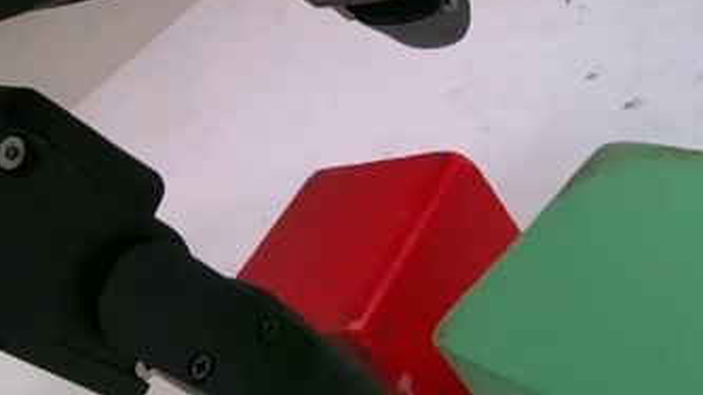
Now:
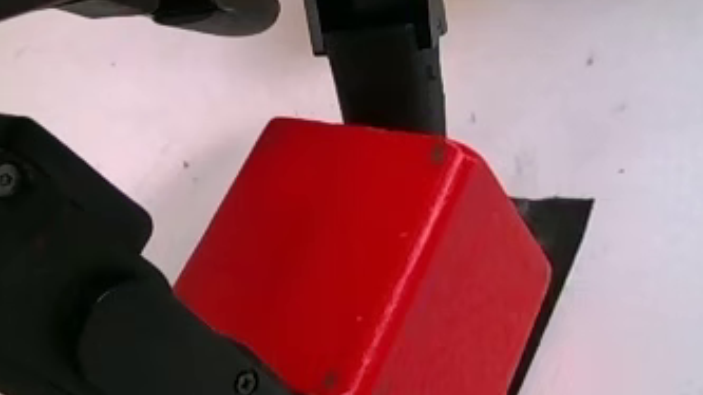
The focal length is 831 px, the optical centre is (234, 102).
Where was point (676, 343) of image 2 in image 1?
out of view
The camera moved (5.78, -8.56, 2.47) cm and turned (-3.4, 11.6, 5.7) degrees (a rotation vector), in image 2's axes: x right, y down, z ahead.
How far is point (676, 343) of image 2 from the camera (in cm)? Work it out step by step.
In image 1: out of view, so can't triangulate
Estimated depth ≈ 15.7 cm
